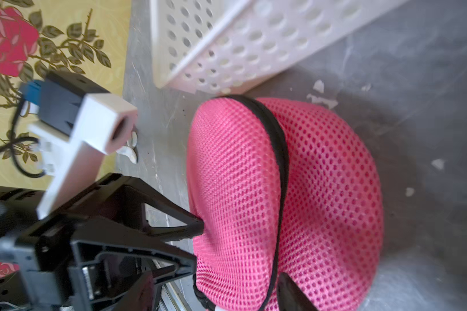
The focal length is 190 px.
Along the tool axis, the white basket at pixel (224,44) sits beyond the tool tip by 7.1 cm.
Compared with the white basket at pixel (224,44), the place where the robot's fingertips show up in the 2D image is lower.
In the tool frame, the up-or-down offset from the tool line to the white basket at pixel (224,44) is 10.0 cm up.
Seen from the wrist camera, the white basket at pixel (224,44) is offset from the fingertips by 0.6 cm to the right.
